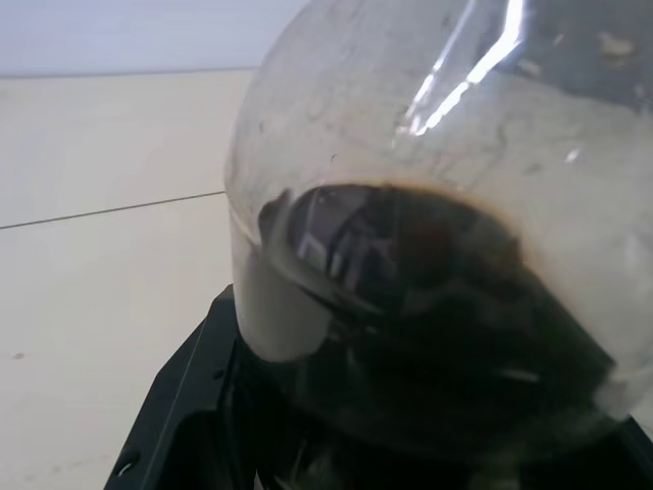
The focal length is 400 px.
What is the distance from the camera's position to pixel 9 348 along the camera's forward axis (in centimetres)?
16.5

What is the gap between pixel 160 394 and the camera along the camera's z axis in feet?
0.21
